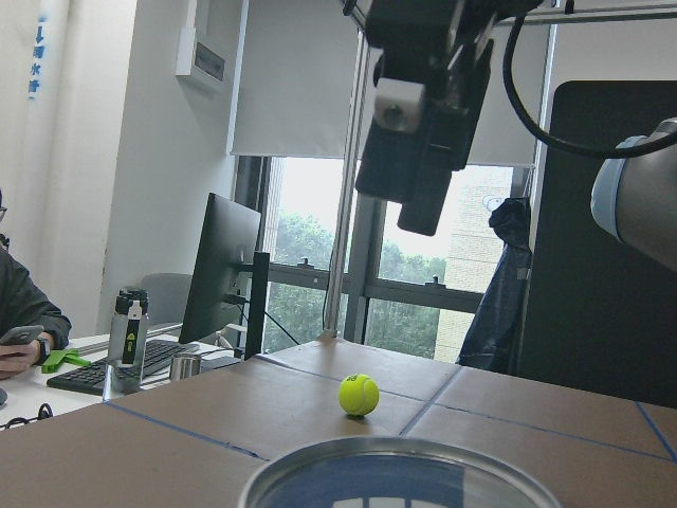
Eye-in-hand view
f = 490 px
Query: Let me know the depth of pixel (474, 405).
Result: ~94.4 centimeters
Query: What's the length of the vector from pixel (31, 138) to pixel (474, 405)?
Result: ~225.5 centimeters
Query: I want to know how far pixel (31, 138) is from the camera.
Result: ~222.9 centimeters
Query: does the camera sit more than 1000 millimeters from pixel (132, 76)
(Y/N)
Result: Y
